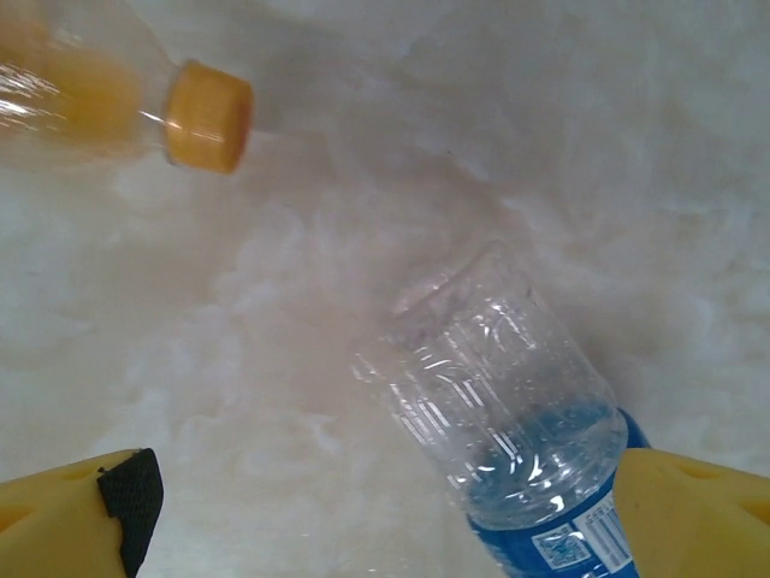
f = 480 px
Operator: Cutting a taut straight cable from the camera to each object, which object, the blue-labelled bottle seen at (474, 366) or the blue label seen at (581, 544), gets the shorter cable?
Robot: the blue label
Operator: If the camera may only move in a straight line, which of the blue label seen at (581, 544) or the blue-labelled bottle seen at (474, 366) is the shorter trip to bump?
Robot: the blue label
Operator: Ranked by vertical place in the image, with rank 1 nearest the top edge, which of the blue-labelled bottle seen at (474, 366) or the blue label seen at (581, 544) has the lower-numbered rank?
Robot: the blue-labelled bottle
